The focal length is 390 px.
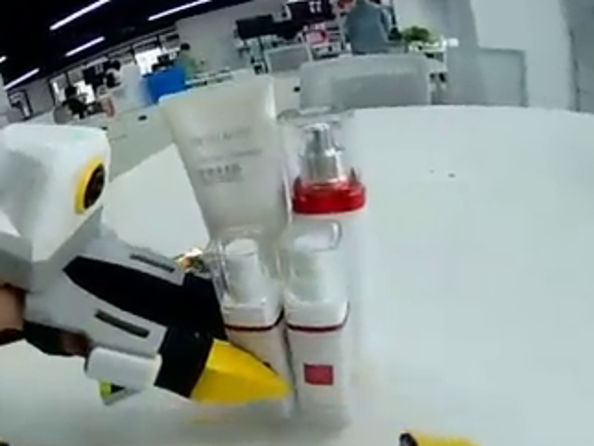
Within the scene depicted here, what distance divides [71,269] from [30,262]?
50 millimetres

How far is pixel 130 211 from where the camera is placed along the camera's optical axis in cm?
61.0

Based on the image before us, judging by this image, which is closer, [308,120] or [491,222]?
[308,120]

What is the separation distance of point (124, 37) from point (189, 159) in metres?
6.06

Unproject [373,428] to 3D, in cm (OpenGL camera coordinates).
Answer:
(5.0, -11.6, -20.0)

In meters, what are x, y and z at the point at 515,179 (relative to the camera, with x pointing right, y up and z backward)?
(0.319, 0.070, -0.494)

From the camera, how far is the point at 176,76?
276.5 centimetres

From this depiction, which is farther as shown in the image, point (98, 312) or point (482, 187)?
point (482, 187)

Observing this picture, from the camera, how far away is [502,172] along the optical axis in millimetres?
527

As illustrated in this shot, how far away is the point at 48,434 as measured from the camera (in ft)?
0.67

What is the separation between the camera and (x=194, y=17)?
5175mm

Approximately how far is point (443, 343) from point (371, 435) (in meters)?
0.09

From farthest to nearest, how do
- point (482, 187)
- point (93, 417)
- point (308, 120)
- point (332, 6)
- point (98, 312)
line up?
point (332, 6)
point (482, 187)
point (93, 417)
point (308, 120)
point (98, 312)

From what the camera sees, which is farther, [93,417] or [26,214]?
[93,417]

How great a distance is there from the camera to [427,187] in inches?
19.97

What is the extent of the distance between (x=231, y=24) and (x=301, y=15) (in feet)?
4.64

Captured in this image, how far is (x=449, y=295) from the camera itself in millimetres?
300

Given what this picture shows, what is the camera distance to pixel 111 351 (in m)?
0.14

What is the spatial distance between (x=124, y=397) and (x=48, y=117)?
390.6 cm

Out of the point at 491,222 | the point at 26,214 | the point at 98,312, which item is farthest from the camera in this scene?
the point at 491,222

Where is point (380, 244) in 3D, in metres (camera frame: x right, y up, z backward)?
(0.086, -0.020, -0.389)

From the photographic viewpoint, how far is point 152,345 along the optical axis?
0.502 ft

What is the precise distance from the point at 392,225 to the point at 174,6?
233.84 inches
